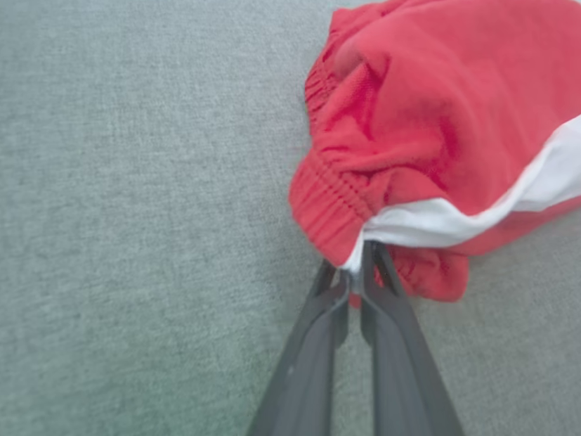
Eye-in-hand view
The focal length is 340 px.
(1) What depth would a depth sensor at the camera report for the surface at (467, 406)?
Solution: 111 mm
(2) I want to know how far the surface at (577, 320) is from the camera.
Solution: 134 mm
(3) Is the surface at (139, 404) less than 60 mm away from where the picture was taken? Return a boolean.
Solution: false
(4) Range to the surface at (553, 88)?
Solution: 142 mm
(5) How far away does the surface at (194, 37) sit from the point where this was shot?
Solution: 203 mm
